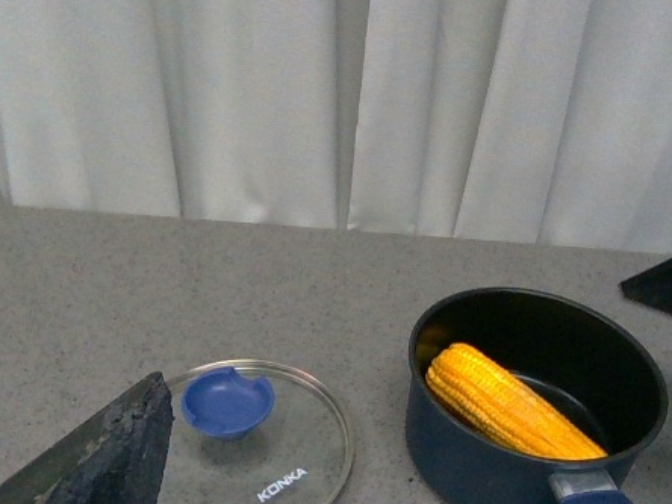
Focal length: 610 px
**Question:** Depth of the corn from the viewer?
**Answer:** Around 41.6 cm

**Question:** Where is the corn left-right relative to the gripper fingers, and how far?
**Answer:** Right: 7.0 cm

